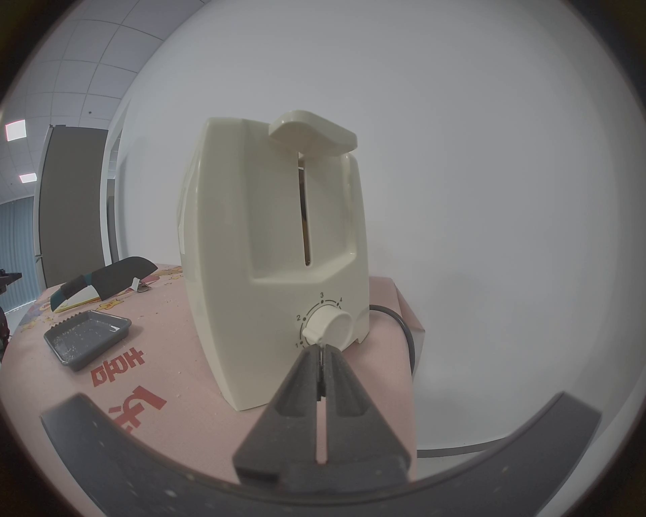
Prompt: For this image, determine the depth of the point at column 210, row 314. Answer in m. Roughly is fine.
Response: about 0.07 metres

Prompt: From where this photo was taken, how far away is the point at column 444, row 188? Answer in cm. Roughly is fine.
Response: about 26 centimetres

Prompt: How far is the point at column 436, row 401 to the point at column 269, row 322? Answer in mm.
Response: about 548 millimetres

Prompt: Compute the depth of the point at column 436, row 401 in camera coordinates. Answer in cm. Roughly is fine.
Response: about 33 centimetres

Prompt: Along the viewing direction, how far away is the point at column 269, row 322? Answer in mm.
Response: about 82 millimetres

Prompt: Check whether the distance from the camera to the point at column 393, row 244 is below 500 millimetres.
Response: yep

